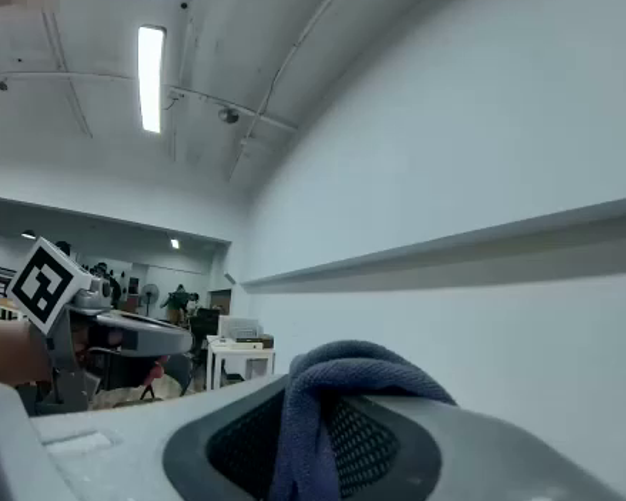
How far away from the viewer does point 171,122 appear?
227.9cm

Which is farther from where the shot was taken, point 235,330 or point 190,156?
point 190,156

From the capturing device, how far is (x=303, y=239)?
64.21 inches

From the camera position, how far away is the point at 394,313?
39.05 inches

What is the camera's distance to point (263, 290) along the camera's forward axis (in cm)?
272.0

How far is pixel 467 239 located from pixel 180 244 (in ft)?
17.674

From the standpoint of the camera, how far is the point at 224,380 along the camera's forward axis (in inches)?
112.78

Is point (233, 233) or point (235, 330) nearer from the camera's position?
point (235, 330)

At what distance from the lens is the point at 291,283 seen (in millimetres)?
2035

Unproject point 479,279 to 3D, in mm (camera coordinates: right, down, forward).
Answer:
(624, 96, 684)

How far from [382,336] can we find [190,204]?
131.41 inches

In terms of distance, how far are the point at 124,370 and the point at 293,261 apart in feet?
5.084

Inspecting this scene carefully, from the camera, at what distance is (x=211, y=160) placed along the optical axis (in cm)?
310.7

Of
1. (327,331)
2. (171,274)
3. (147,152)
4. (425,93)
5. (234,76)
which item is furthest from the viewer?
(171,274)

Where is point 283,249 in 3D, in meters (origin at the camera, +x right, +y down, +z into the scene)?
(-0.271, -0.015, 1.931)

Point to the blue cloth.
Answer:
(313, 441)

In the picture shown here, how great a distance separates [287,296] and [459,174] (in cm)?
175.0

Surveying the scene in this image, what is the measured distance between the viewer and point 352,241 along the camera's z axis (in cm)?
112.8
